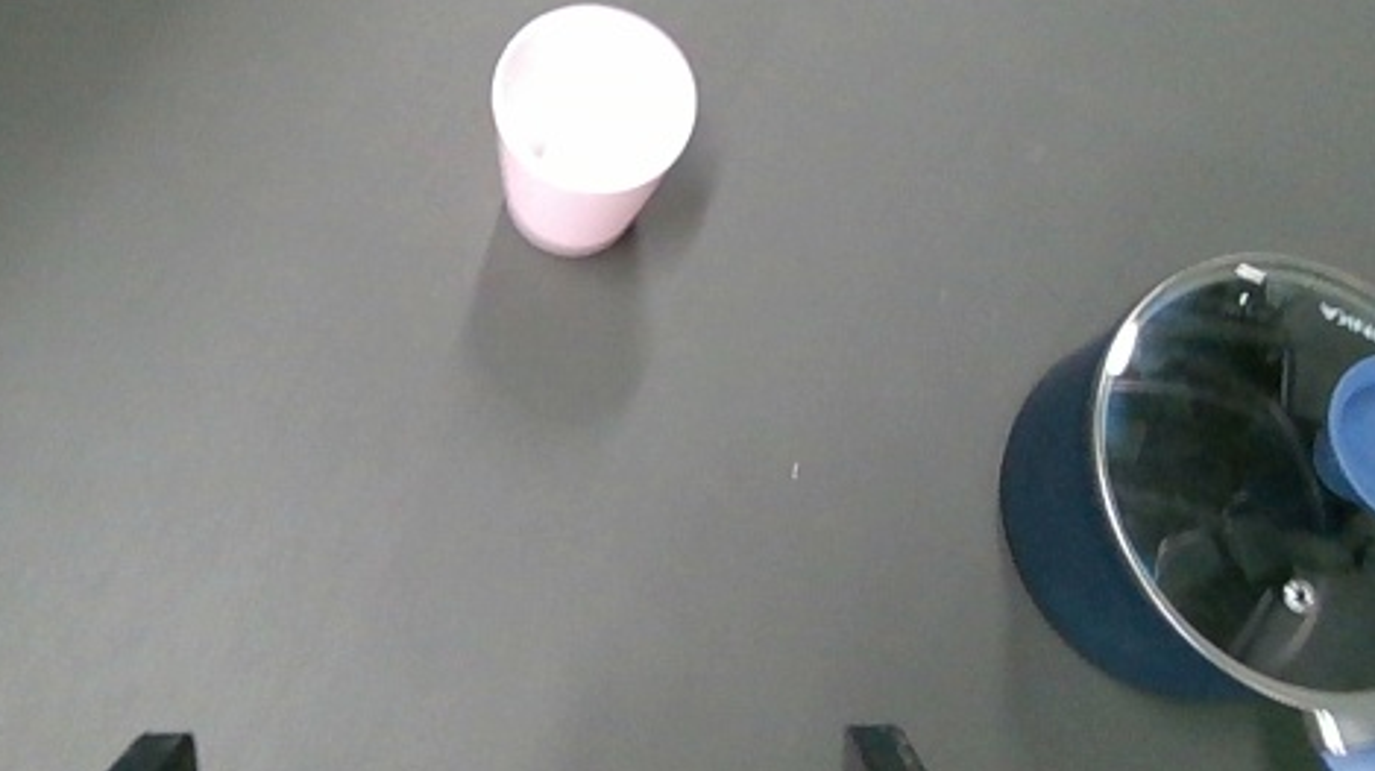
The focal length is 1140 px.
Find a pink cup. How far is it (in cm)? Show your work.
Position in the image: (593, 89)
Opposite edges: (497, 65), (657, 179)
Apparent size = sqrt((657 - 497)**2 + (179 - 65)**2) = 196 px
Physical size ~ 7.4 cm
Depth = focal length * physical size / apparent size = 1140 * 7.4 / 196 = 43.0 cm
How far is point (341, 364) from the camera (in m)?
0.46
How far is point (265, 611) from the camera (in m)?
0.43
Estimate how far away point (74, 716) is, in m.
0.41
